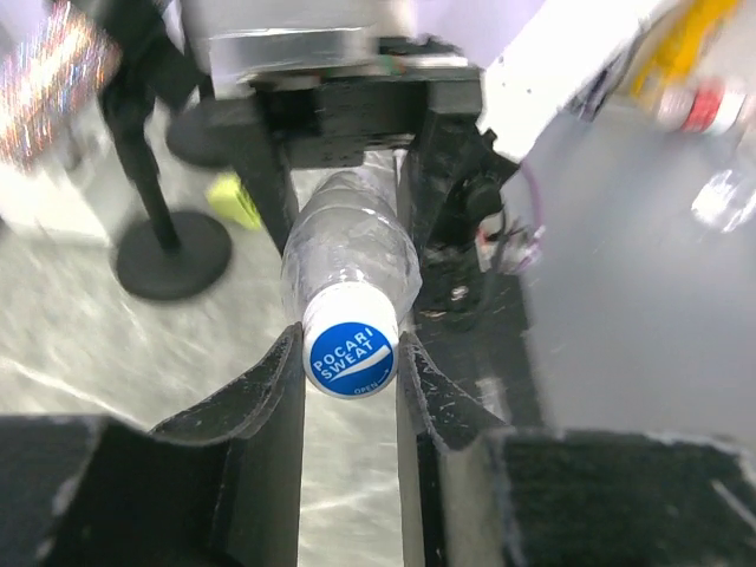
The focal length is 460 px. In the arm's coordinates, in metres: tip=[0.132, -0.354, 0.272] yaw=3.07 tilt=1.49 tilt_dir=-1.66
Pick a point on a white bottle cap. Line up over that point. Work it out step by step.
White bottle cap: pixel (350, 325)
Spot straight below the gripper: (358, 341)
Error right in the image ≈ -0.004 m
Error up in the image ≈ -0.003 m
Image right, in the arm's axes = (cos(yaw), sin(yaw)) = (cos(3.07), sin(3.07)) = (-0.997, 0.072)
Image up, in the arm's axes = (-sin(yaw), cos(yaw)) = (-0.072, -0.997)
Move = error right * image right + error up * image up = -0.004 * (-0.997, 0.072) + (-0.003) * (-0.072, -0.997) = (0.004, 0.003) m
Goal = tip + move = (0.132, -0.354) + (0.004, 0.003) = (0.136, -0.351) m
Distance to move = sqrt(0.004^2 + 0.003^2) = 0.005 m
Lined up before the move (within 0.02 m)? 0.005 < 0.02, so yes
